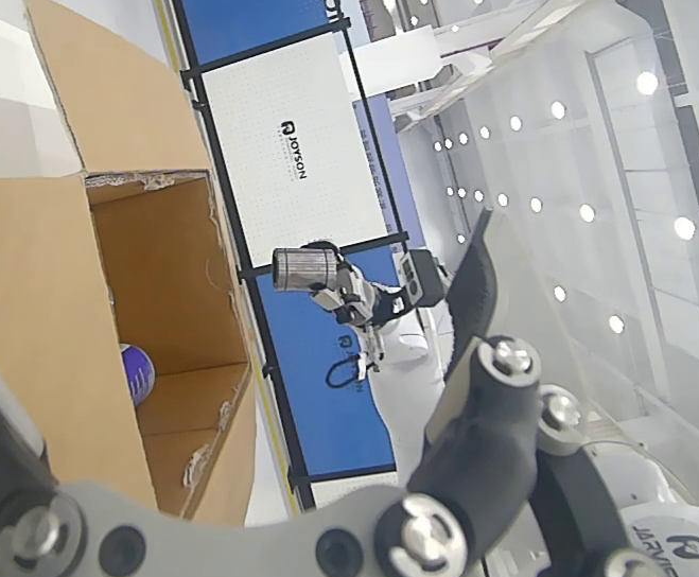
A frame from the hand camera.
I want the one farther from the camera, the spot at pixel (x=327, y=449) or the spot at pixel (x=202, y=215). Tell me briefly.
Answer:
The spot at pixel (x=327, y=449), I'd say.
The spot at pixel (x=321, y=40) or the spot at pixel (x=689, y=368): which one is farther away from the camera? Tell me briefly.
Answer:
Probably the spot at pixel (x=689, y=368).
Seen from the camera, which is farther off, the spot at pixel (x=658, y=41) or the spot at pixel (x=415, y=117)? Tell me briefly.
Answer:
The spot at pixel (x=415, y=117), by depth.
Can you estimate how far the spot at pixel (x=658, y=41) is from the spot at pixel (x=202, y=215), in metres? Answer in a sentence.
Answer:
They're about 5.57m apart.
Can you tell how far the spot at pixel (x=663, y=542) is from the camera, in metres? Tell me briefly.
Answer:
Close to 0.50m.
What is the true 3D distance from the spot at pixel (x=689, y=368) to the spot at pixel (x=663, y=542), in metres? Answer in a sentence.
Answer:
It comes to 6.19m.
